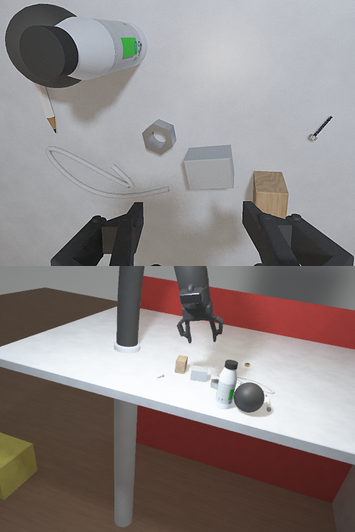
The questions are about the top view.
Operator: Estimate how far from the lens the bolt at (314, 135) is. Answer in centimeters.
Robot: 22.9 centimeters
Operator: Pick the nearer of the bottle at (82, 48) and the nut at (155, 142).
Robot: The bottle
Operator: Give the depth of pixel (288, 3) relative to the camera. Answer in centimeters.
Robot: 19.8 centimeters
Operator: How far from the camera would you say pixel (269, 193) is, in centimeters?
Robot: 22.4 centimeters
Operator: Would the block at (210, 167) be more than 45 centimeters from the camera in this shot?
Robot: No
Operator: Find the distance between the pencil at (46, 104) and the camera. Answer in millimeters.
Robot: 284 millimeters
